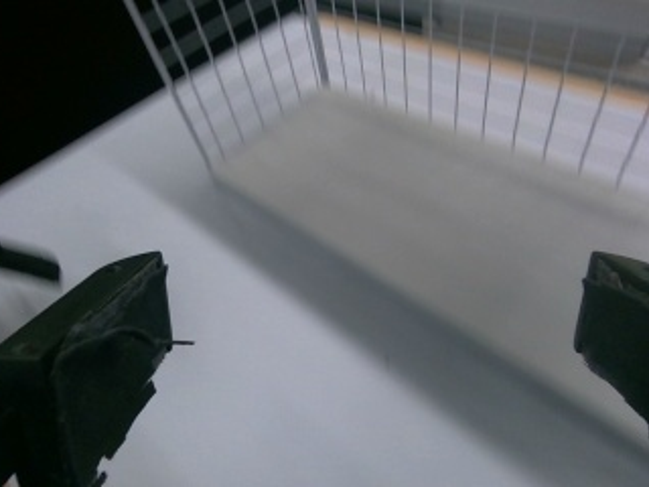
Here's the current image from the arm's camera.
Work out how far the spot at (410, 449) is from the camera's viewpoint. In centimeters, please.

About 23.2 cm from the camera.

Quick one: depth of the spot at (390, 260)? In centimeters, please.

Its depth is about 29.2 cm.

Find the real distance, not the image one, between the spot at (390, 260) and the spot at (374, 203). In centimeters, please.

Straight line: 5.5 cm.

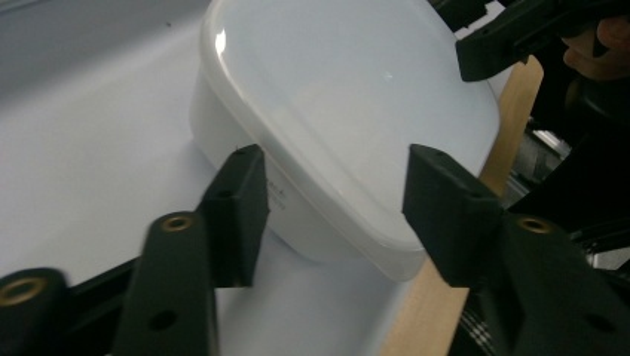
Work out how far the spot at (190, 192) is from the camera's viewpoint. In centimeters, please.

About 15.1 cm from the camera.

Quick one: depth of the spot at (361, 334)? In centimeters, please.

Its depth is about 15.0 cm.

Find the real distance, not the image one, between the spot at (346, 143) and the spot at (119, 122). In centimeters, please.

Straight line: 11.4 cm.

